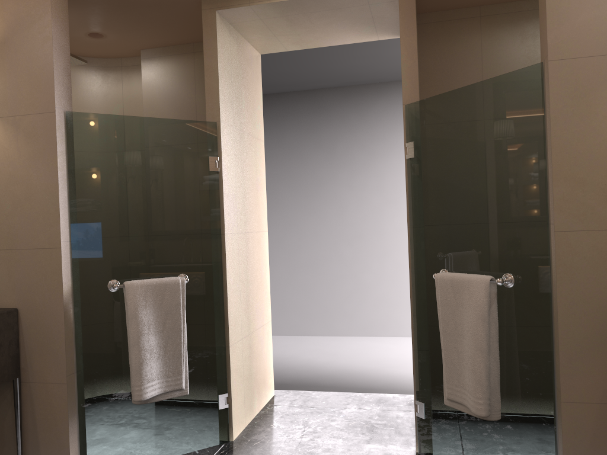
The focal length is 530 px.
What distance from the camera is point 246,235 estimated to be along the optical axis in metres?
3.29

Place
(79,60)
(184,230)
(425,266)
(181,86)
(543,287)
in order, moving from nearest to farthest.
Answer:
(79,60) → (181,86) → (543,287) → (425,266) → (184,230)

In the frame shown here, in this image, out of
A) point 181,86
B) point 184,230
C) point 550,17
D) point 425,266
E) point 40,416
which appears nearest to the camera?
point 550,17

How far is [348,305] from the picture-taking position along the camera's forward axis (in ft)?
18.3

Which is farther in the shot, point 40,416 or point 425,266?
point 425,266

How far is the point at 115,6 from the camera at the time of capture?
3.02m

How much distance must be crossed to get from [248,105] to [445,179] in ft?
9.96

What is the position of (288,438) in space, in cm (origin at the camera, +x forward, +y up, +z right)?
(295, -119, -8)

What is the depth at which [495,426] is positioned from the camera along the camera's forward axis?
15.9ft

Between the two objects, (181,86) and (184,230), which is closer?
(181,86)

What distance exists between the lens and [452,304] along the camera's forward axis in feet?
7.73

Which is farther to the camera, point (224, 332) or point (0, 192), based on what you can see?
point (224, 332)

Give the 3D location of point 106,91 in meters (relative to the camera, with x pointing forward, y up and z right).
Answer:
(3.91, 1.01, -1.46)

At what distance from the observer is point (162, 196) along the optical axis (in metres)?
6.13

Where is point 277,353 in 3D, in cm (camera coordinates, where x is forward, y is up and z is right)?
(494, -119, -24)

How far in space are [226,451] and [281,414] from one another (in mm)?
592

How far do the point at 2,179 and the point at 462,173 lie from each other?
443cm

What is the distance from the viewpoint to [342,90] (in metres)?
5.55

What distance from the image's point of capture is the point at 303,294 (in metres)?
5.68

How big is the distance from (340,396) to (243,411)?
2.64 feet

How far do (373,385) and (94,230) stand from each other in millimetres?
3567

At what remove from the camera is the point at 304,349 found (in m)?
5.06

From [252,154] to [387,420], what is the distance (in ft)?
6.13
